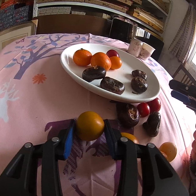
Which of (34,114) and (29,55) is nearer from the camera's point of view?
(34,114)

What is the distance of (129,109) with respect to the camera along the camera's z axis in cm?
14.5

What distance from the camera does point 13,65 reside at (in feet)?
0.55

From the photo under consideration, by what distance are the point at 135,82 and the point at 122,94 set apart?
45 mm

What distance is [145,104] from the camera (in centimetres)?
15.4

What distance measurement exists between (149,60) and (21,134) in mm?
579

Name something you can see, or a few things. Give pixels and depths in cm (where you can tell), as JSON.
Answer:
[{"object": "yellow-orange fruit", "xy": [90, 126], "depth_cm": 9.8}, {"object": "plate", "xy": [147, 96]}, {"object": "pink desk", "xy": [30, 98], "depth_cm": 12.9}]

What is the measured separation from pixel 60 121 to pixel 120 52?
0.30 meters

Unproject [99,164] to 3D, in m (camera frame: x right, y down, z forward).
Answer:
(0.005, 0.087, 0.099)

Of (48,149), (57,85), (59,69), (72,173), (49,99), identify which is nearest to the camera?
(48,149)

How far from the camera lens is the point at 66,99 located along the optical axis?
150 millimetres

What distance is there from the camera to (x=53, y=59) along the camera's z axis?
0.21m

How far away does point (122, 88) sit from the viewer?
0.491ft

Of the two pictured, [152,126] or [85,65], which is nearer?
[152,126]

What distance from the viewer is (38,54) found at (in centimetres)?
22.2

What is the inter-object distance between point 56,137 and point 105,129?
5.5 centimetres

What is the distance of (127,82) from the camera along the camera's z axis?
21.2 centimetres

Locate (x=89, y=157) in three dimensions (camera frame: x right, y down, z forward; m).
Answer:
(-0.009, 0.077, 0.102)
